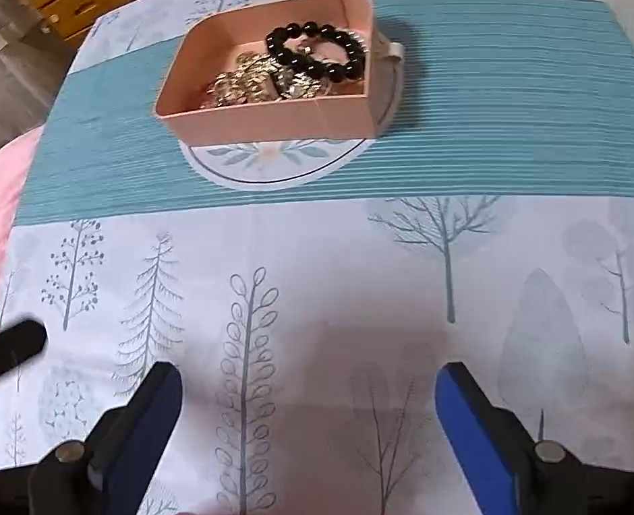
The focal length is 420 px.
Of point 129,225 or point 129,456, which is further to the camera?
point 129,225

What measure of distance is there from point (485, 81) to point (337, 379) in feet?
0.818

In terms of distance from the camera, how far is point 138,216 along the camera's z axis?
0.328m

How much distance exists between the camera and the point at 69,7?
915 millimetres

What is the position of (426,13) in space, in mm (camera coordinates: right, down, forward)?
(103, -228, 326)

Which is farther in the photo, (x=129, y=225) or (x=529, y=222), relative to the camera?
(x=129, y=225)

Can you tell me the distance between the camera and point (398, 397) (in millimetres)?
232

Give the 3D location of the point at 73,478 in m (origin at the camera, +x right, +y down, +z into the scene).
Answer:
(-0.051, 0.046, 0.066)

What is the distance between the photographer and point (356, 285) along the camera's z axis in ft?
0.856

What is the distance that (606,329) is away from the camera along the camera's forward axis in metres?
0.208

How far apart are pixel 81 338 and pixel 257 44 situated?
1.038 ft

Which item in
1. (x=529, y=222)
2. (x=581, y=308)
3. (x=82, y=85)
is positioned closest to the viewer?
(x=581, y=308)

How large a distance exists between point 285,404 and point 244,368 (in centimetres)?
3.7

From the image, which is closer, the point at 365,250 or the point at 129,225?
the point at 365,250

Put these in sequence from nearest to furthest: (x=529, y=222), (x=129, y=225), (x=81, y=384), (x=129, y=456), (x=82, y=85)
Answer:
(x=129, y=456) < (x=529, y=222) < (x=81, y=384) < (x=129, y=225) < (x=82, y=85)

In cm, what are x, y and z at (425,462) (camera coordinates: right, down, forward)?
(6.4, 11.9, 21.4)

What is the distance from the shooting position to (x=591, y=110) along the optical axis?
0.256m

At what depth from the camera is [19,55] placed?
959 millimetres

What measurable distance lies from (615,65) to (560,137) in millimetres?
115

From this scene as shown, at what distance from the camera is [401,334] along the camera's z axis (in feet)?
0.799

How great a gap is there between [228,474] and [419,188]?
0.757 feet

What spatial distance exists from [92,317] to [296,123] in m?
0.229

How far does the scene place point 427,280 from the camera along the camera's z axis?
9.85 inches
